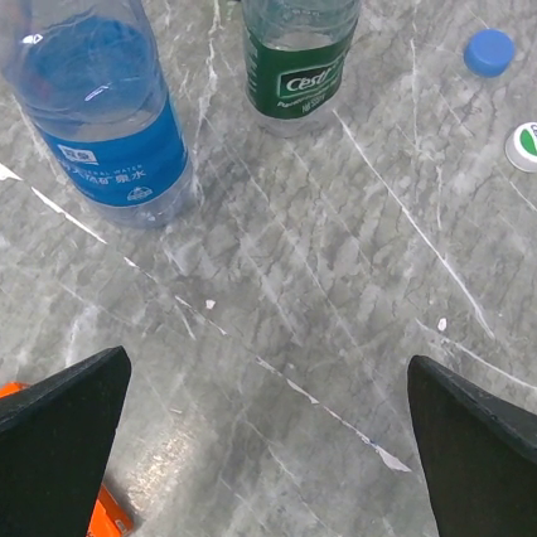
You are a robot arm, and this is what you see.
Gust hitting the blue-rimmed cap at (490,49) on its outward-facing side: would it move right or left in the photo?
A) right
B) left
B)
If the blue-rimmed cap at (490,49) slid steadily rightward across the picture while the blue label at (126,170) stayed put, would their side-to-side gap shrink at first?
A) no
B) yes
A)
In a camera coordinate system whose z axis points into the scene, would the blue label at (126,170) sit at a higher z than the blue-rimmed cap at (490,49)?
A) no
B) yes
A)
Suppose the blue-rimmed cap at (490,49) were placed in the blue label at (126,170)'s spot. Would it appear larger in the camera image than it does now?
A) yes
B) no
A)
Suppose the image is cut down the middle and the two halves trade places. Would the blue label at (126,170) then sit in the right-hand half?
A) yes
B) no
A)
